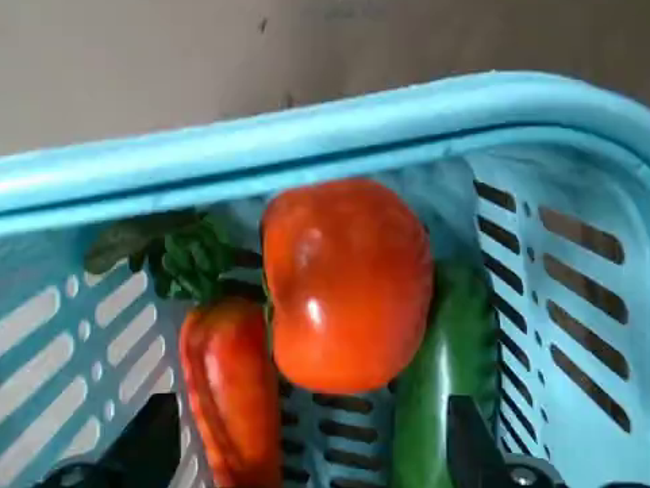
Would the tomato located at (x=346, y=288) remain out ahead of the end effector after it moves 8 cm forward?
nope
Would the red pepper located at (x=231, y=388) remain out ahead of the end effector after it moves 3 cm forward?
yep
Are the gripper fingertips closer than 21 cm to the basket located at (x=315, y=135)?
yep
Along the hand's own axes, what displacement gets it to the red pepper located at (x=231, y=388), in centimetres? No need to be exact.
4 cm left, 3 cm down, 7 cm forward
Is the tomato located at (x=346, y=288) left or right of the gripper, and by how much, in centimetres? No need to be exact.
1 cm right
